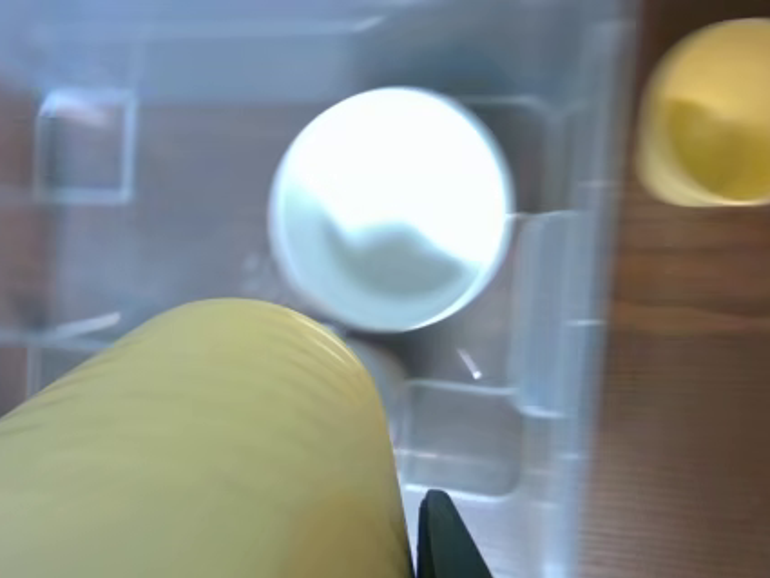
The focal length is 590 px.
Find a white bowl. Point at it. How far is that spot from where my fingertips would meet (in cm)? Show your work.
Where the fingertips would meet: pixel (397, 539), depth ~ 9.5 cm
White bowl: pixel (390, 225), depth ~ 33.9 cm
Forward = object depth - fingertip depth = 33.9 - 9.5 = 24.4 cm
Right of the fingertips ~ -0.5 cm
Down from the fingertips ~ -9.1 cm
Total distance = sqrt(forward**2 + right**2 + down**2) = sqrt(24.4**2 + (-0.5)**2 + (-9.1)**2) = 26.0 cm
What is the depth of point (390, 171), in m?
0.315
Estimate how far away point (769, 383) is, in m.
0.324
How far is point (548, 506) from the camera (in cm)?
35.5
